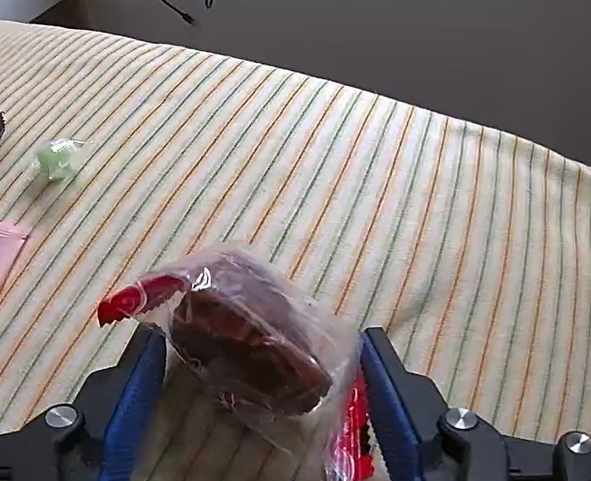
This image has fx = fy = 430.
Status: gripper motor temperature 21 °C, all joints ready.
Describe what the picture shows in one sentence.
A brown cake-like snack in a clear wrapper with red ends sits between the blue-padded fingers of a gripper, over a striped cloth with a small green wrapped item on it.
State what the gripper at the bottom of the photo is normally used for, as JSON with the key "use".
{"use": "grasping and holding objects"}
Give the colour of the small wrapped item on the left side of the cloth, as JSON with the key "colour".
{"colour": "green"}
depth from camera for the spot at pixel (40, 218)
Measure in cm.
15.0
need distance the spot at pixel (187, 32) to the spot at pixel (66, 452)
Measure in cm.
62.4
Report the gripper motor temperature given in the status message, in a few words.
21 °C
